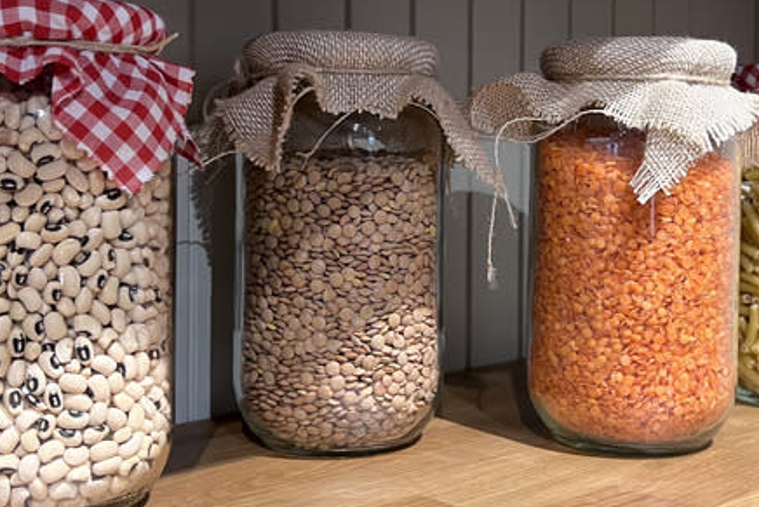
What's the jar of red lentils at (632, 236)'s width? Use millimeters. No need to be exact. 96
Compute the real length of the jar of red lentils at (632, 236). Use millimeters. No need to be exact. 196
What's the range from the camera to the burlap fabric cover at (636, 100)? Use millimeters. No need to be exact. 771
